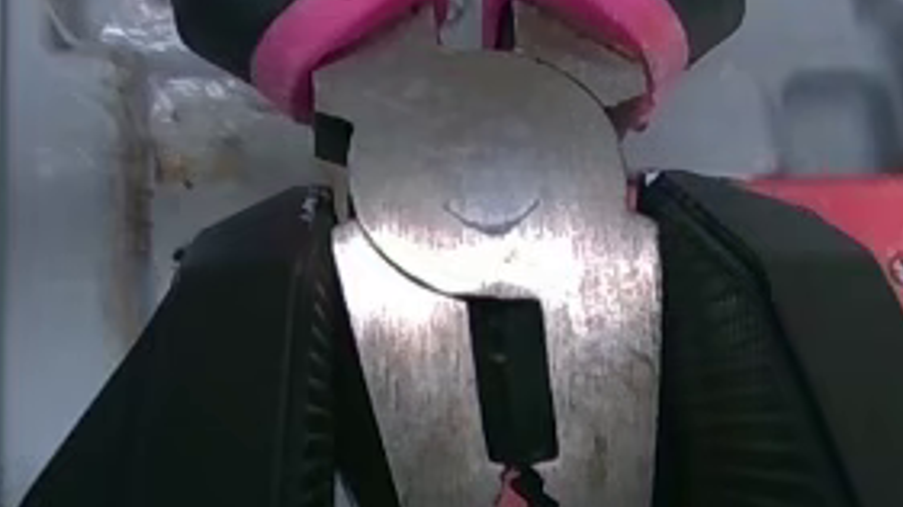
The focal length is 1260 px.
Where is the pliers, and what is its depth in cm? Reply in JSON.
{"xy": [499, 264], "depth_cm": 8.7}
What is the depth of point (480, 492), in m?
0.081
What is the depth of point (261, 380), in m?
0.069
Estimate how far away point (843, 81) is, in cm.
17.0
